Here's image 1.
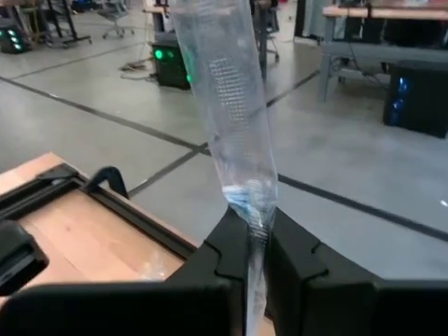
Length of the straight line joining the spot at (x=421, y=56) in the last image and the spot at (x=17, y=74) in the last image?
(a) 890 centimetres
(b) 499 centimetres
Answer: b
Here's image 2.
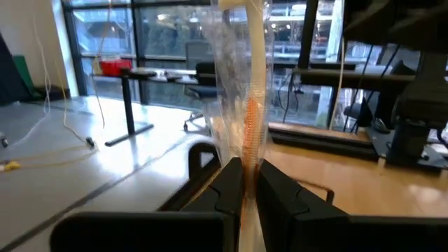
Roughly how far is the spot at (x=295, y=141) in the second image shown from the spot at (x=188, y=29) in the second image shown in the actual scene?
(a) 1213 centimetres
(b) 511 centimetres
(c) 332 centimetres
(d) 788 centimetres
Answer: c
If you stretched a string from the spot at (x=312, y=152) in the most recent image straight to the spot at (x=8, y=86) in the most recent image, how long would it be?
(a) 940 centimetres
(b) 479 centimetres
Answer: b
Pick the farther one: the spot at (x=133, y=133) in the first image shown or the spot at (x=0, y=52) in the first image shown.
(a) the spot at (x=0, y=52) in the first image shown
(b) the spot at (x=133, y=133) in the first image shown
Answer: a
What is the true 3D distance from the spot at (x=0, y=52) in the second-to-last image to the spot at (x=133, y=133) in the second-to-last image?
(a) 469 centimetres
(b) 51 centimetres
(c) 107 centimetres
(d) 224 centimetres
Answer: a
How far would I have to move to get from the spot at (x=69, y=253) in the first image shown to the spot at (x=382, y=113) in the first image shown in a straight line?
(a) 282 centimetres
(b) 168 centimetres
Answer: a
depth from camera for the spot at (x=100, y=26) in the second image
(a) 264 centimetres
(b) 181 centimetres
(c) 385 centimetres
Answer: c
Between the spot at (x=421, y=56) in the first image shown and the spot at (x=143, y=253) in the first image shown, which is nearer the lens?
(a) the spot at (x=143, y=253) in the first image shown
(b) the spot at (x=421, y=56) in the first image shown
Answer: a
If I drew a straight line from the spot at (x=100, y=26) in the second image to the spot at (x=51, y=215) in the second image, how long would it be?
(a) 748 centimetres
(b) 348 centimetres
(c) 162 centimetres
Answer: b
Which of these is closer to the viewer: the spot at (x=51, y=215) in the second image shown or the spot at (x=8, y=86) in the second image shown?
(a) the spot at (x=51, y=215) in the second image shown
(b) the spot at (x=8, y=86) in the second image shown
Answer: a
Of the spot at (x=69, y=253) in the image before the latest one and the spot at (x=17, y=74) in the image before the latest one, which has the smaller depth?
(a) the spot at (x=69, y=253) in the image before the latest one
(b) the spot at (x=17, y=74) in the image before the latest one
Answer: a
